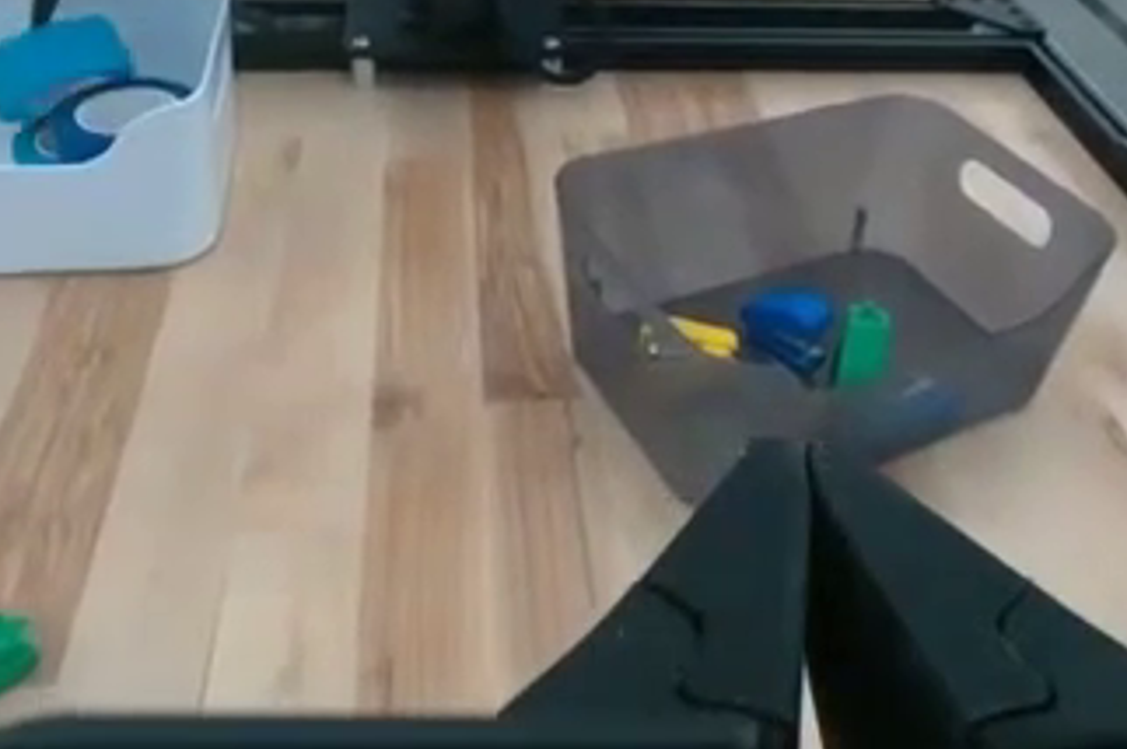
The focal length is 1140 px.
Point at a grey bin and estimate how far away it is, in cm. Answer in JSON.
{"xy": [719, 215], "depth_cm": 50.7}
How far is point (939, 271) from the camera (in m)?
0.540
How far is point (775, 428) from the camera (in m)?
0.393
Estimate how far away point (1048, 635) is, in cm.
6.7
